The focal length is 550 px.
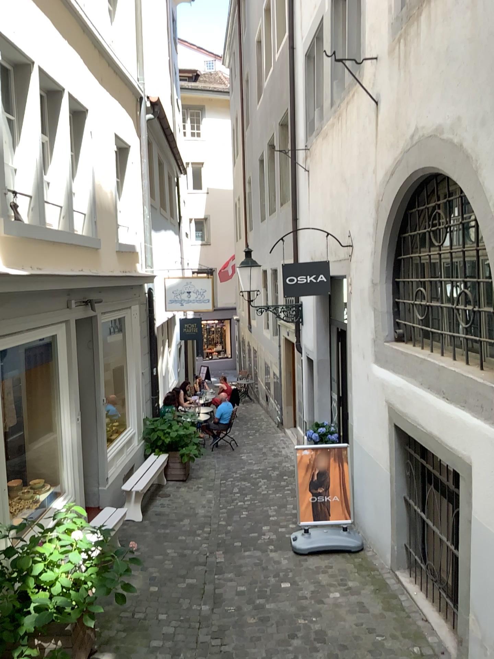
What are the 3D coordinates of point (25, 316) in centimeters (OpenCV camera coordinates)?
(-198, -10, 491)

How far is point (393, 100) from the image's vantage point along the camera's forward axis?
461 centimetres

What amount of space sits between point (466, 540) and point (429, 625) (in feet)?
3.91

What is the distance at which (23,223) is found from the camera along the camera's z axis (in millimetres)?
4867

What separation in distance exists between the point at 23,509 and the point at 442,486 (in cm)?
351

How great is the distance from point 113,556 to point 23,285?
7.46 feet

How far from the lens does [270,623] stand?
459 centimetres

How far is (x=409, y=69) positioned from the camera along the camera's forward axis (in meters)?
4.26

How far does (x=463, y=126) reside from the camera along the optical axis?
3432mm

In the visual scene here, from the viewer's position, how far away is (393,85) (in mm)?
4609

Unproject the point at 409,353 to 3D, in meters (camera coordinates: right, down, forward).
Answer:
(1.42, 0.22, 4.84)

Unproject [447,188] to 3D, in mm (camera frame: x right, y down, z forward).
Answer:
(1520, -1062, 4191)

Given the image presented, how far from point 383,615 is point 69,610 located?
261 cm

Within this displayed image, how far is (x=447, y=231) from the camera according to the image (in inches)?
166

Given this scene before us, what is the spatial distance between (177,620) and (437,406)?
2794 mm

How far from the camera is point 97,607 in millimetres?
3990

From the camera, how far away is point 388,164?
4.73m
